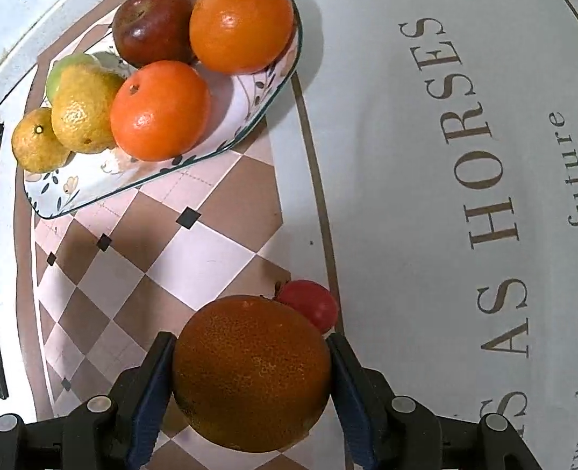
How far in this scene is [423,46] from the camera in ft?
0.540

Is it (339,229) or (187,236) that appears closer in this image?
(339,229)

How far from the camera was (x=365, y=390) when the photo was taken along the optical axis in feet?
0.258

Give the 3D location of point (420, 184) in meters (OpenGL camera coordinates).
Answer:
(0.068, 0.026, -0.161)

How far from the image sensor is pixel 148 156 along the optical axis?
0.561 ft

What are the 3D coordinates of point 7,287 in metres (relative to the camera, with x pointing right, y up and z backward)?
(-0.331, -0.058, -0.286)

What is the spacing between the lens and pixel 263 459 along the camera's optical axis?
16.9 cm

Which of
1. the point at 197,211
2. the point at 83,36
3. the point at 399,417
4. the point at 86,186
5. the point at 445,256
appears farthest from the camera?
the point at 83,36

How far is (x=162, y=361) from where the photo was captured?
88 millimetres

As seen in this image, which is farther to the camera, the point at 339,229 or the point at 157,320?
the point at 157,320

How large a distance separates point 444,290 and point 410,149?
2.90 inches

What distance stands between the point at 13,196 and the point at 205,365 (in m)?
0.379

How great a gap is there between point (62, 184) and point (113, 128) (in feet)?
0.410

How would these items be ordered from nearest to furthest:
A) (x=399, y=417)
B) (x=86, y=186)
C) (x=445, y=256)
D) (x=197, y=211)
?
(x=399, y=417)
(x=445, y=256)
(x=197, y=211)
(x=86, y=186)

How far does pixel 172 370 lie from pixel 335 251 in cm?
10.5

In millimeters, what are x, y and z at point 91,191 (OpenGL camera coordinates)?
(-145, 34, -214)

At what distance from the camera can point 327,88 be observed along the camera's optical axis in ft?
0.596

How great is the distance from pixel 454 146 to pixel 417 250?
0.059m

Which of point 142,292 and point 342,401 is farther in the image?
point 142,292

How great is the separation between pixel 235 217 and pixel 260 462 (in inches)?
5.99

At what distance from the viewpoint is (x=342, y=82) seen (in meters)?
0.179

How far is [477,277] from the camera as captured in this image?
14.6cm

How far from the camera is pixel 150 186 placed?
0.709 feet
